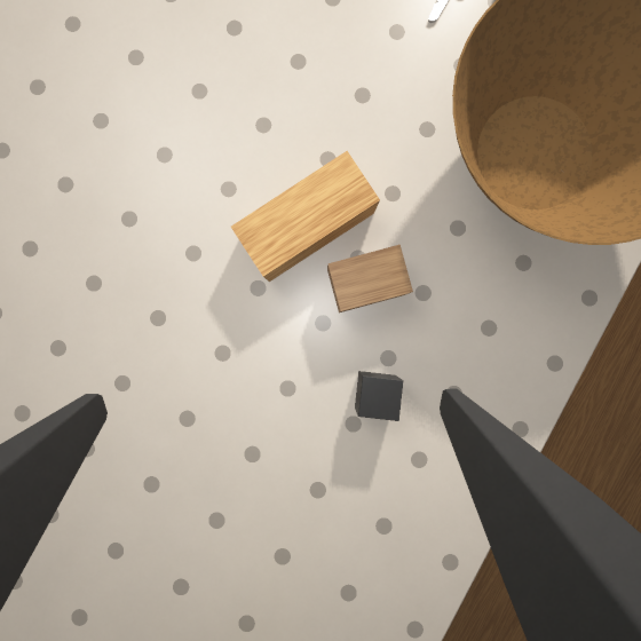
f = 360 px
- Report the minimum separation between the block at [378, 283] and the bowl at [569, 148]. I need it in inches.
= 2.1
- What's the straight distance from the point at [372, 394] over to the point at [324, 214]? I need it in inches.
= 4.6
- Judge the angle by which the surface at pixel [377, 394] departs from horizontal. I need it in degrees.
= 0
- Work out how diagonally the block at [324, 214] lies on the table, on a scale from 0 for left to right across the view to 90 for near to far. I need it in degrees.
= 33
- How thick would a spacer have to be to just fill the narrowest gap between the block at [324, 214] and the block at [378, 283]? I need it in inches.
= 0.6
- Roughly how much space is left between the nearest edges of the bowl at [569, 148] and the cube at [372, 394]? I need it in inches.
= 4.3
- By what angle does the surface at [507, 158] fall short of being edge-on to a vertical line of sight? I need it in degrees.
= 90
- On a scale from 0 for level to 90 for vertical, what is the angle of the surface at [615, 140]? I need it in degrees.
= 53
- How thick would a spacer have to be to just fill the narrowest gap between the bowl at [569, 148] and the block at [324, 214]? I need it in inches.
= 2.0
